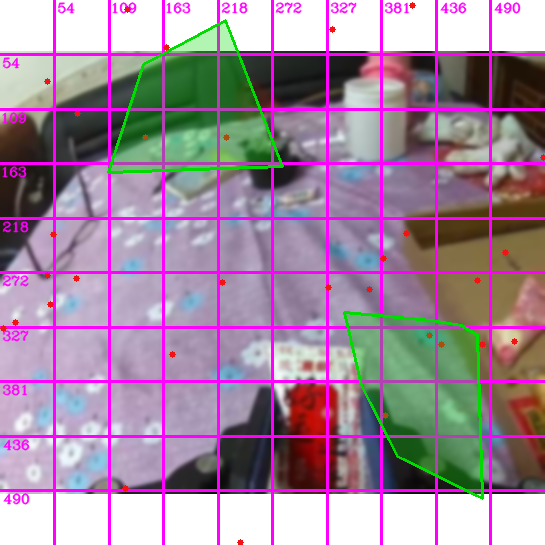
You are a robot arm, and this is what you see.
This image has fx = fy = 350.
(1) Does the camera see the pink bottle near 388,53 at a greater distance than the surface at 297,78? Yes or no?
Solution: No.
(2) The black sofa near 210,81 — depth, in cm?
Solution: 127.9
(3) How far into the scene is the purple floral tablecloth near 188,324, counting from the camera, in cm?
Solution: 29.7
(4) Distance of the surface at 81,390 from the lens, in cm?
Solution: 26.5
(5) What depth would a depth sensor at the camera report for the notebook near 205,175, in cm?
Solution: 49.2
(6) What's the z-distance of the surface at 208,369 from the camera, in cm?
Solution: 26.0
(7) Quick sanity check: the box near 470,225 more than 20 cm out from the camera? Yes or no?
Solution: Yes.
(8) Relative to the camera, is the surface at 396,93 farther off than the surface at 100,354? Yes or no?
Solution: Yes.
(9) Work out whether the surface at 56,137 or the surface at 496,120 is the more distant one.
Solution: surface at 56,137
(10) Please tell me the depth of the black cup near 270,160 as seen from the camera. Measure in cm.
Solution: 41.2
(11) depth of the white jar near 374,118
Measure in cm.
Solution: 40.6
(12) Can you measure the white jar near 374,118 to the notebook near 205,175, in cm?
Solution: 25.0
